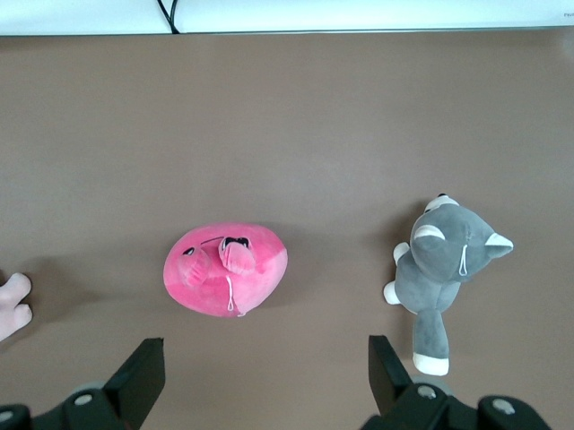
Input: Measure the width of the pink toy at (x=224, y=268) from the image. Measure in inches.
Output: Around 7.0 inches
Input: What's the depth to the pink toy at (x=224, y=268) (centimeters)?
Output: Around 45.7 centimeters
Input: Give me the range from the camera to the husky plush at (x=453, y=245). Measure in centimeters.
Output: Around 47.9 centimeters
